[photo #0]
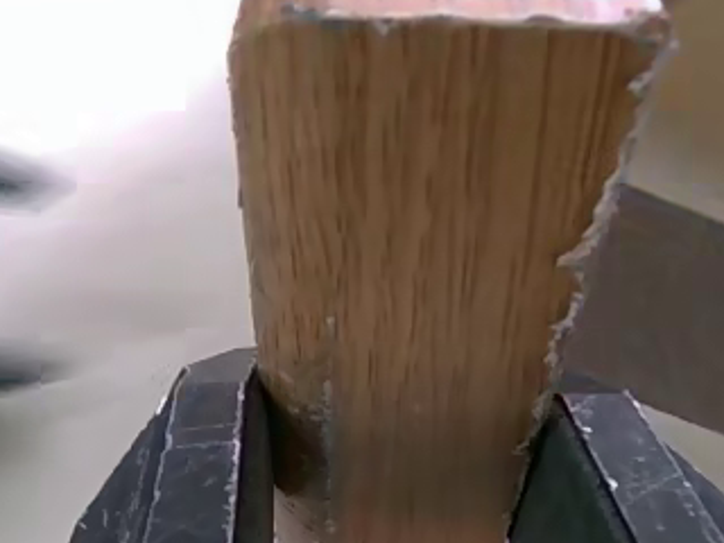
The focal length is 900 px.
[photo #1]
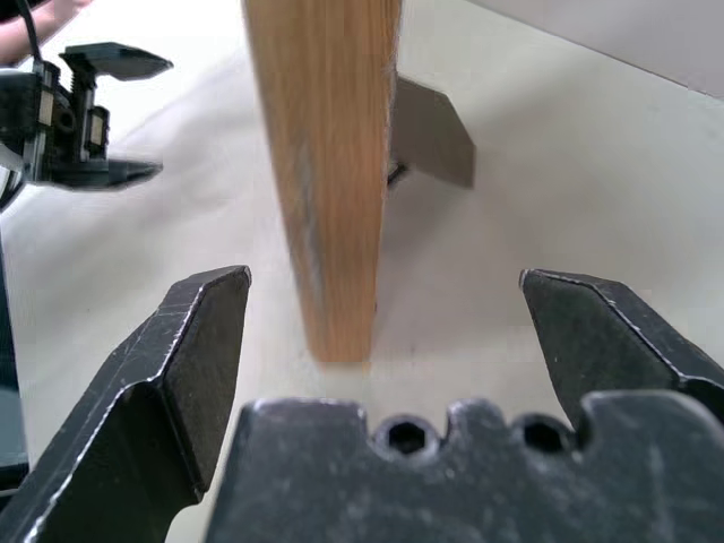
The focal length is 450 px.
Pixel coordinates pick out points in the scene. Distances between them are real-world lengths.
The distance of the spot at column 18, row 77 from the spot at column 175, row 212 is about 11.5 centimeters.
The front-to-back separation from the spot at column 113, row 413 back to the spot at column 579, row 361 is 2.6 centimeters.
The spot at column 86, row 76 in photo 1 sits 29.3 centimeters from the camera.
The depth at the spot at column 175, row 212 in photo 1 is 29.6 centimeters.
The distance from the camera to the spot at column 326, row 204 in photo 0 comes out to 6.7 centimeters.
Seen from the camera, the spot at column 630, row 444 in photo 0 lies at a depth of 7.8 centimeters.
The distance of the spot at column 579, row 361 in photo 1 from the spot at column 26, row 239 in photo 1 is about 39.8 centimeters.
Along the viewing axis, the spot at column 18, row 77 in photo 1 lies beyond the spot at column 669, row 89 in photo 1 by 4.5 centimeters.
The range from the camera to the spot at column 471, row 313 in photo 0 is 7.2 centimeters.
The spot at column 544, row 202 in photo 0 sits 6.6 centimeters from the camera.
